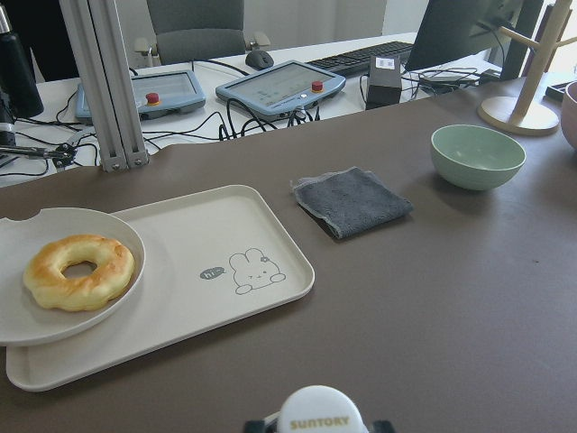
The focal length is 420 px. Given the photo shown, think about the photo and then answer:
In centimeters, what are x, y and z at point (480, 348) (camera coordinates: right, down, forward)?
(18.7, 12.7, 41.1)

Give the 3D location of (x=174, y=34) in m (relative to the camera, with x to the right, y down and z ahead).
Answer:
(-0.534, -0.859, 1.954)

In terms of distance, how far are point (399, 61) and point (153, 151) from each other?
2.330ft

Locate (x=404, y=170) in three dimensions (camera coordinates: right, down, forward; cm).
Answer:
(18.1, -7.5, 65.8)

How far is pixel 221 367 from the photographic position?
386 millimetres

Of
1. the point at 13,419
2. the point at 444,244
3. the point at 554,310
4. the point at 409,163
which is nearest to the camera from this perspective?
the point at 13,419

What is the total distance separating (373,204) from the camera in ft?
1.873

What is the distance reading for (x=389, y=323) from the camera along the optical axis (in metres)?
0.430

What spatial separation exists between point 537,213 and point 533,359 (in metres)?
0.257

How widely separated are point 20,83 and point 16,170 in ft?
0.856

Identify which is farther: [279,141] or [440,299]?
[279,141]

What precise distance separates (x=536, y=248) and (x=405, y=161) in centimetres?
23.6

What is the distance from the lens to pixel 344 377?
0.382m

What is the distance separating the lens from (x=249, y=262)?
489 millimetres

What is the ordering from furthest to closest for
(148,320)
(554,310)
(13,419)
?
(554,310), (148,320), (13,419)

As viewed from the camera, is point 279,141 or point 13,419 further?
point 279,141

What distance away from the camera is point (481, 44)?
1.018 metres

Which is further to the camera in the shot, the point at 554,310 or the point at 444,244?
the point at 444,244

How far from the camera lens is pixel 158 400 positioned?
1.179ft

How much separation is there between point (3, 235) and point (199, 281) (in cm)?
23.1

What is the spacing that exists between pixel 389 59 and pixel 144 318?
3.332 feet

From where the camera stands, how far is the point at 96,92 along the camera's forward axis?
55.3 centimetres

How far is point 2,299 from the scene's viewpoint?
419mm
